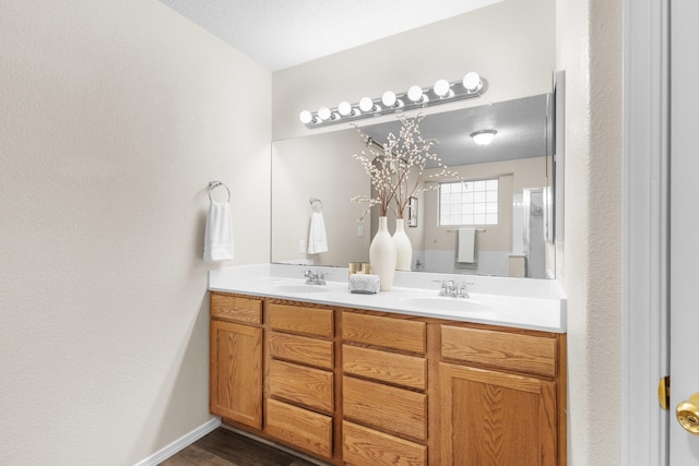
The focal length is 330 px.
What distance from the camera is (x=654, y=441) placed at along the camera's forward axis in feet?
1.91

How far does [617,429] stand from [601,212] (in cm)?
42

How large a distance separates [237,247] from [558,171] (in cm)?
189

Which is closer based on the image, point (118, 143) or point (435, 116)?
point (118, 143)

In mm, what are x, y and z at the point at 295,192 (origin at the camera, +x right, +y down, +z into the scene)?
(-406, -303, 2465)

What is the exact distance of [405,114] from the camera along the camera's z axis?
80.3 inches

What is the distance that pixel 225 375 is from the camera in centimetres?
200

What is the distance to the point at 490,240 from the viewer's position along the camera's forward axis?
1814mm

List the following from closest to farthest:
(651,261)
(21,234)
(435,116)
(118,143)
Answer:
(651,261) < (21,234) < (118,143) < (435,116)

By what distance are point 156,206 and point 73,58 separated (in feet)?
2.39

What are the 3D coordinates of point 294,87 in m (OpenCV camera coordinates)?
(-0.41, -1.09, 2.47)

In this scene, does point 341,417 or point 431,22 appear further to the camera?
point 431,22

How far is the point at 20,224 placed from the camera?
130cm

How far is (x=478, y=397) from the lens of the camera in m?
1.29

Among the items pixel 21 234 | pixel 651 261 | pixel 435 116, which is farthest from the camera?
pixel 435 116

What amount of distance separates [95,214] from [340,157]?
55.9 inches

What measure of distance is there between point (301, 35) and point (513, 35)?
124cm

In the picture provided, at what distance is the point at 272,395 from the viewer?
1.82 m

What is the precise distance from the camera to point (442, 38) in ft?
6.34

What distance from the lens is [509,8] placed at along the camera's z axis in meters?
1.75

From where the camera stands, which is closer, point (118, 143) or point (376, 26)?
point (118, 143)

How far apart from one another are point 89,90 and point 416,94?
1.65 meters

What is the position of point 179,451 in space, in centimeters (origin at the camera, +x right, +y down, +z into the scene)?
(-96, 124, 186)
